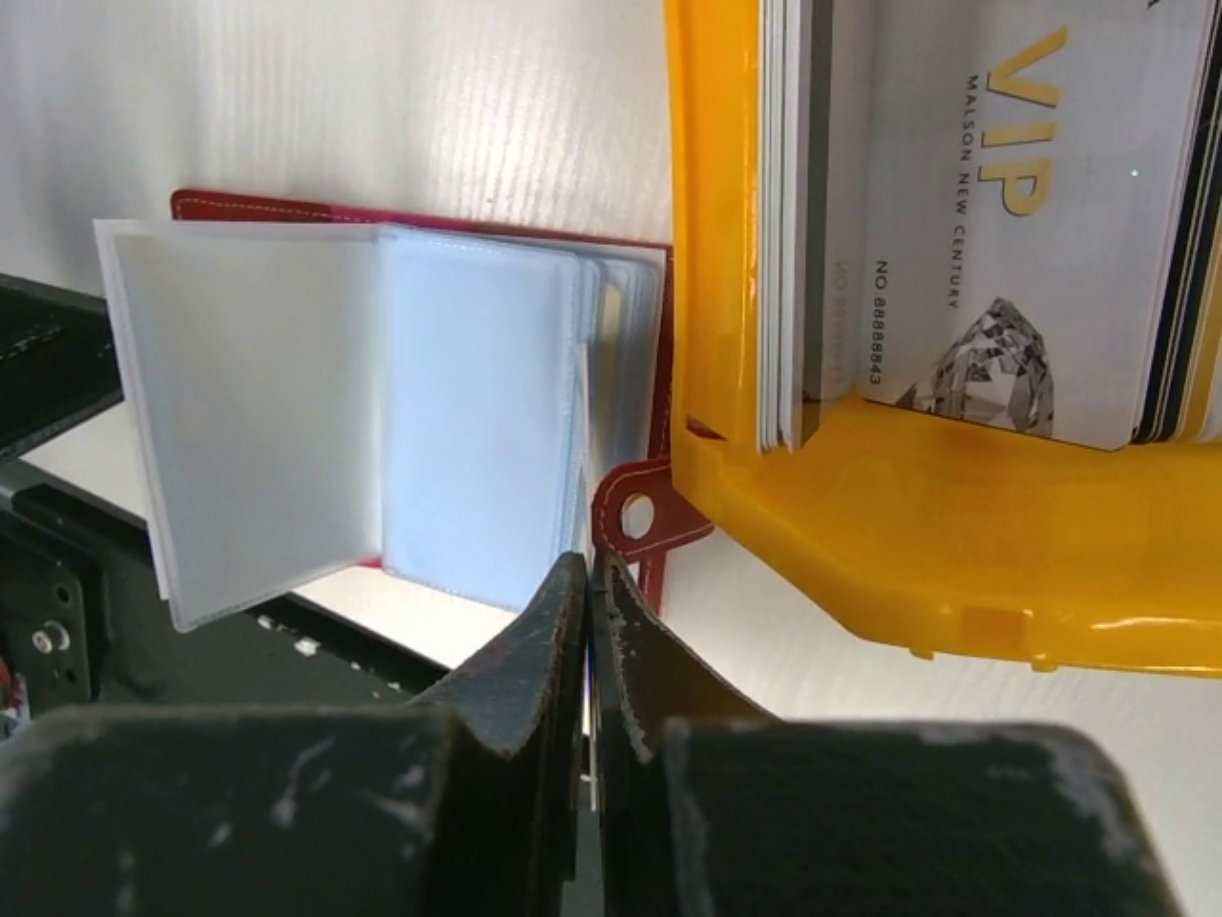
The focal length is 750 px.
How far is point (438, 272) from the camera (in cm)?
18.7
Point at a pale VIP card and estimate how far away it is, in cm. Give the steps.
Location: (1033, 123)
Endpoints: (867, 204), (1174, 225)
Apparent size = sqrt((1174 - 867)^2 + (225 - 204)^2) = 308 px
Actual size: about 5.0 cm
Depth = focal length * actual size / apparent size = 750 * 5.0 / 308 = 12.2 cm
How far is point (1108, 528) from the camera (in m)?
0.10
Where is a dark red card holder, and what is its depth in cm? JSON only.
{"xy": [676, 526], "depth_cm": 17.1}
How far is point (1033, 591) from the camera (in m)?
0.10
